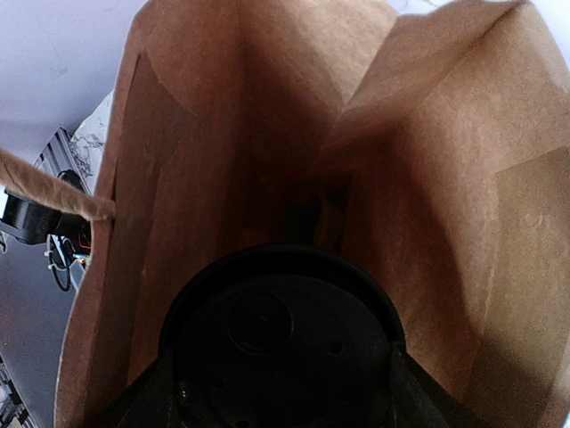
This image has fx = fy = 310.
**Depth-wise, which is further back, point 55,248 or the takeout coffee at 280,343? Answer in JSON.**
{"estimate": "point 55,248"}

**Depth reading at point 300,384? In mm, please. Answer in JSON.**
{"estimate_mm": 82}

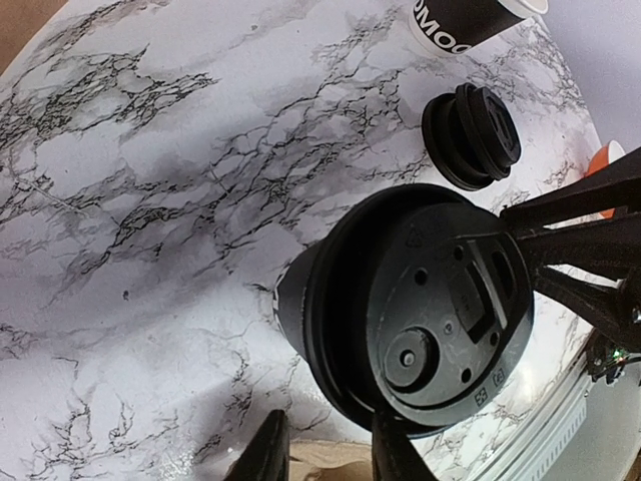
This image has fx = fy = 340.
**Depth-wise, which is further back, point 331,44 or point 580,249? Answer in JSON.**
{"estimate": "point 331,44"}

**Depth reading at the lidded cup at 421,311? In mm, please. Answer in JSON.**
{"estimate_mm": 92}

